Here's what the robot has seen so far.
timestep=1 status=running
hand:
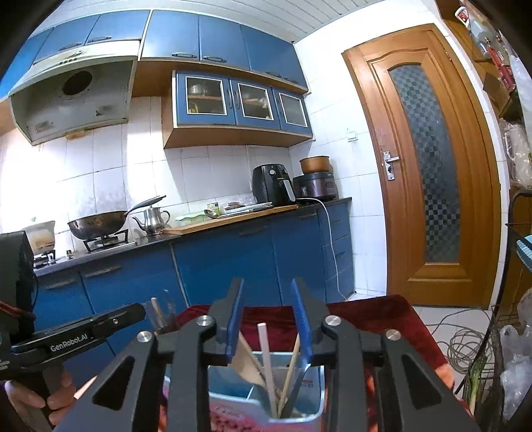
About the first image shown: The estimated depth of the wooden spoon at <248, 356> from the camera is 0.171 meters.
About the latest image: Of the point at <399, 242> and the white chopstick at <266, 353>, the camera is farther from the point at <399, 242>.
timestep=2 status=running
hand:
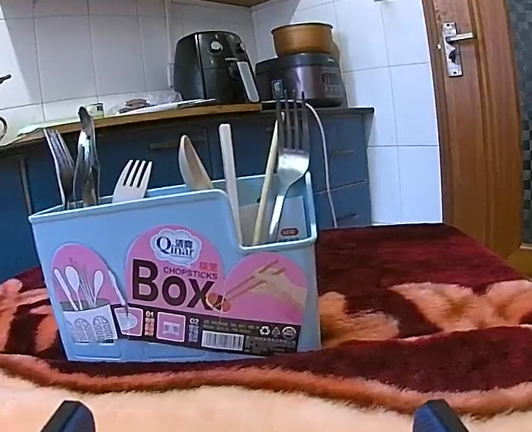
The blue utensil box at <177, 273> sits 0.269 meters from the camera.
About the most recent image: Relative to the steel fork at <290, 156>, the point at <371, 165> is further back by 1.385 meters.
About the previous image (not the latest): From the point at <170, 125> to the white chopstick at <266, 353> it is 1.132 meters.
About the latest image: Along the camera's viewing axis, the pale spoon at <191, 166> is 0.300 meters out.
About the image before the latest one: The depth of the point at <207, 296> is 0.781 meters.
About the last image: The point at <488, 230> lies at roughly 1.361 meters from the camera.
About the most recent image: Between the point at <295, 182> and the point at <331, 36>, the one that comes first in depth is the point at <295, 182>.
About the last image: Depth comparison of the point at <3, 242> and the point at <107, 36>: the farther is the point at <107, 36>.
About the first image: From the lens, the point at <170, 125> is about 0.906 meters away.
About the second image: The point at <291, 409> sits 0.211 meters from the camera.
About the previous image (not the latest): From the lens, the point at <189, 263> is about 0.739 meters away.
